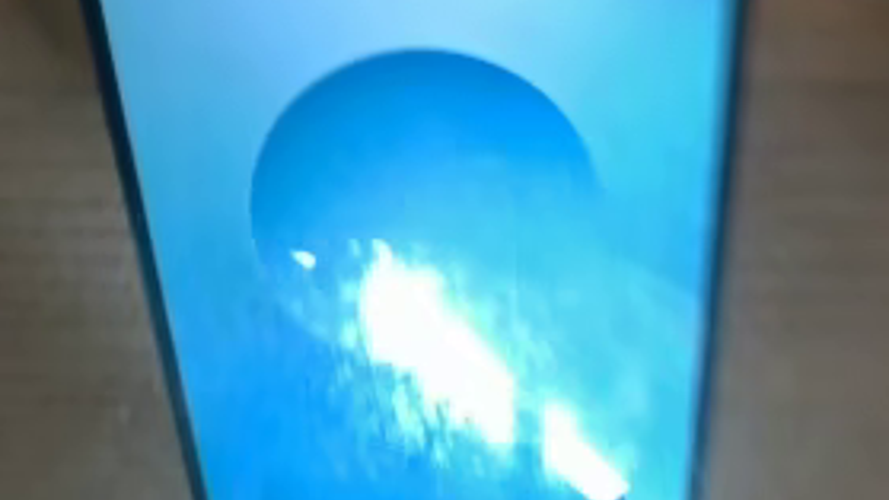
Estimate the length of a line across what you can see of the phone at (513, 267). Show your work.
Actual size ≈ 7.4 cm
Endpoints: (144, 267), (718, 267)
Size in pixels = 718 - 144 = 574 px
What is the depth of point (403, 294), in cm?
13.4
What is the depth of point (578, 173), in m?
0.12
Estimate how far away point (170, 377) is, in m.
0.15
